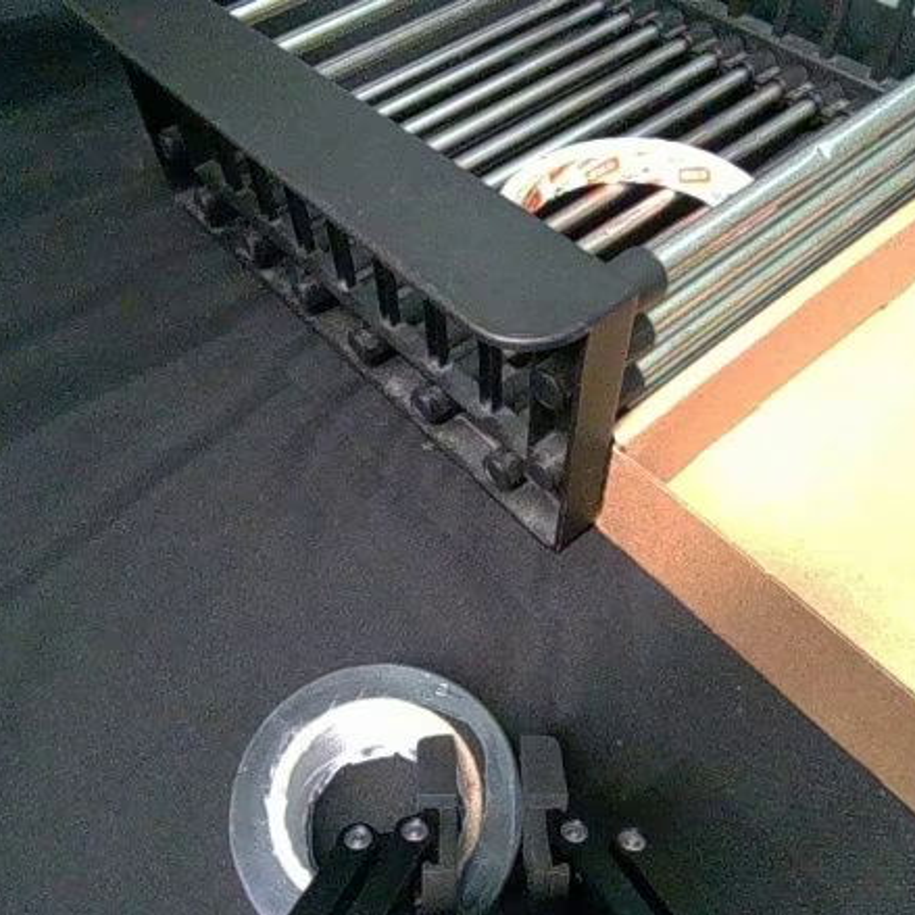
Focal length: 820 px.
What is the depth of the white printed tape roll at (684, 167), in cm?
27.2
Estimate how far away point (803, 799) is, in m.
0.184
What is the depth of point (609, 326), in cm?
15.5
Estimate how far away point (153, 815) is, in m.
0.190
